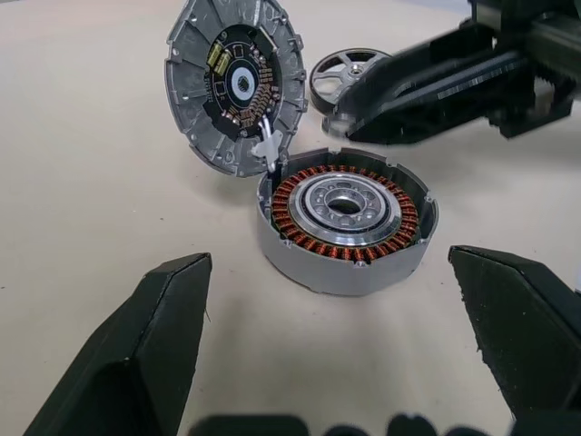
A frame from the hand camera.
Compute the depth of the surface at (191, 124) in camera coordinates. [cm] Roughly 14.3 cm from the viewpoint.
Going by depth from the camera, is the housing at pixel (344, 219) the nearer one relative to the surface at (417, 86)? nope
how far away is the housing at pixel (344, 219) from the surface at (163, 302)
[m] I get 0.109 m.
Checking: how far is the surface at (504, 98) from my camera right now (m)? The depth is 0.144 m.
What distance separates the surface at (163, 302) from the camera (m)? I'd estimate 0.071 m.
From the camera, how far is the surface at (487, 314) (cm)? Estimated at 8.7 cm.
